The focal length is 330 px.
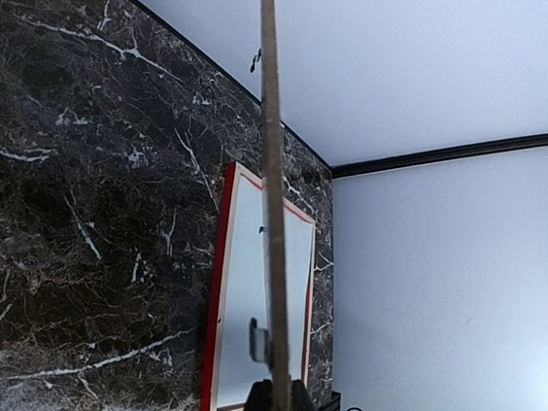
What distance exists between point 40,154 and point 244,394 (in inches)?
19.29

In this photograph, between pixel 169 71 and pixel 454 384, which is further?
pixel 454 384

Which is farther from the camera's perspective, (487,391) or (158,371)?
(487,391)

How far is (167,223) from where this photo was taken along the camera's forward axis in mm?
450

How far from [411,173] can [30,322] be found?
1031mm

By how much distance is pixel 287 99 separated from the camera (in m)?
0.75

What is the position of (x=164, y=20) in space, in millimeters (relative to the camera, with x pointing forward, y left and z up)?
(500, 189, 323)

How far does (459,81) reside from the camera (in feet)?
2.07

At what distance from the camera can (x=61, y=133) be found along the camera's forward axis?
1.051 feet

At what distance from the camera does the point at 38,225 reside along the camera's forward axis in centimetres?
28.6

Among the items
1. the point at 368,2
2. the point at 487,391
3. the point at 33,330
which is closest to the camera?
the point at 33,330

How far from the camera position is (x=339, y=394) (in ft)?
2.94

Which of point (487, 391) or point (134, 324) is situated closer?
point (134, 324)

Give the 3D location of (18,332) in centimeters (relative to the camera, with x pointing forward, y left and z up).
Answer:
(24.5, 25.2, -12.3)

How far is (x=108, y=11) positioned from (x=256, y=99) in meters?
0.39

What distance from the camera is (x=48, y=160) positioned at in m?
0.30

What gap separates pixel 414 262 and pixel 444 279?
0.10 m

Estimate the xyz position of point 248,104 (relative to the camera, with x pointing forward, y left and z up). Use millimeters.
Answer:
(674, 53, 211)

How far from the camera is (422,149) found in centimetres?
95.8

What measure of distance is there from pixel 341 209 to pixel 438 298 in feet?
1.39

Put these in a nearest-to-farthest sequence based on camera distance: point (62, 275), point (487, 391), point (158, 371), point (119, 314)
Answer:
point (62, 275), point (119, 314), point (158, 371), point (487, 391)

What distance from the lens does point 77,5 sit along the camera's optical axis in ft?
1.10

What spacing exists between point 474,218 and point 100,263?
0.94m
